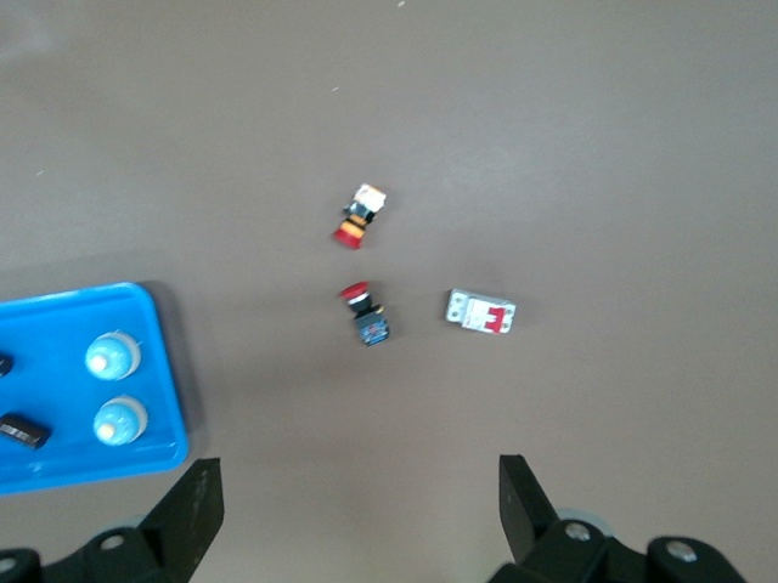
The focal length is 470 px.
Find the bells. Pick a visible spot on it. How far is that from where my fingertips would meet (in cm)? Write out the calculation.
Where the fingertips would meet: pixel (360, 464), depth ~ 16.4 cm
Bells: pixel (111, 355), depth ~ 59.6 cm
Ahead = object depth - fingertip depth = 59.6 - 16.4 = 43.2 cm
Right of the fingertips ~ -34.7 cm
Down from the fingertips ~ 1.9 cm
Straight-line distance = sqrt(ahead**2 + right**2 + down**2) = sqrt(43.2**2 + (-34.7)**2 + 1.9**2) = 55.4 cm
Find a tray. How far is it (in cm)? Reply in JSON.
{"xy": [60, 366], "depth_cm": 65.1}
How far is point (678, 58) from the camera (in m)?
0.563
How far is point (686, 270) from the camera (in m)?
0.603
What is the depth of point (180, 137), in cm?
60.0
